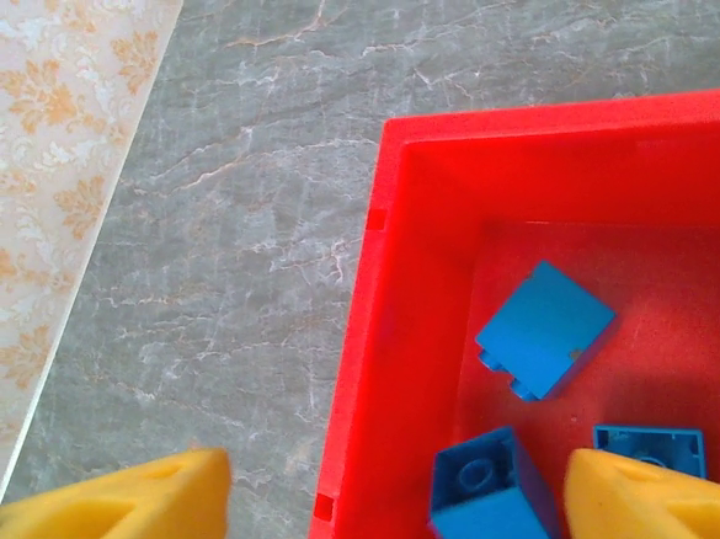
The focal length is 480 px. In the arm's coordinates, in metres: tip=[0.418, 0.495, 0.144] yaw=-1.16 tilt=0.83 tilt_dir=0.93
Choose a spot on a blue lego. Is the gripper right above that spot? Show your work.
Blue lego: pixel (494, 516)
Where the gripper would land: (518, 444)
Error right in the image ≈ -0.007 m
Error up in the image ≈ -0.022 m
Image right, in the arm's axes = (cos(yaw), sin(yaw)) = (cos(-1.16), sin(-1.16)) = (0.399, -0.917)
Image up, in the arm's axes = (-sin(yaw), cos(yaw)) = (0.917, 0.399)
Move = error right × image right + error up × image up = -0.007 × (0.399, -0.917) + (-0.022) × (0.917, 0.399) = (-0.023, -0.002) m
New position = tip + move = (0.418, 0.495) + (-0.023, -0.002) = (0.395, 0.493) m
Distance to move = √((-0.023)² + (-0.002)²) = 0.023 m
Lined up (within 0.02 m)? 0.023 ≥ 0.02, so no
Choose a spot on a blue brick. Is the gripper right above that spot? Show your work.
Blue brick: pixel (677, 449)
Where the gripper would land: (518, 444)
Error right in the image ≈ 0.049 m
Error up in the image ≈ -0.001 m
Image right, in the arm's axes = (cos(yaw), sin(yaw)) = (cos(-1.16), sin(-1.16)) = (0.399, -0.917)
Image up, in the arm's axes = (-sin(yaw), cos(yaw)) = (0.917, 0.399)
Move = error right × image right + error up × image up = 0.049 × (0.399, -0.917) + (-0.001) × (0.917, 0.399) = (0.019, -0.045) m
New position = tip + move = (0.418, 0.495) + (0.019, -0.045) = (0.437, 0.450) m
Distance to move = √(0.019² + (-0.045)²) = 0.049 m
Lined up (within 0.02 m)? 0.049 ≥ 0.02, so no
